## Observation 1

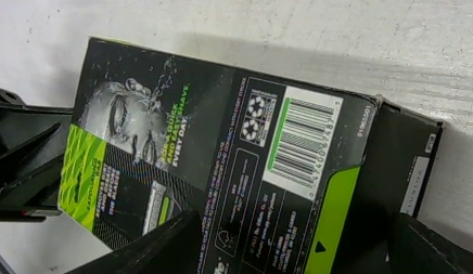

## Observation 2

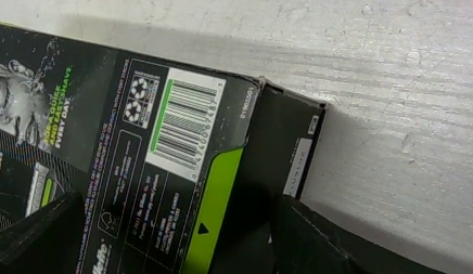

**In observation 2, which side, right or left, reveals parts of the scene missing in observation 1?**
Right.

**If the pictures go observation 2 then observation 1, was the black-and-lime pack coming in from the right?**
No.

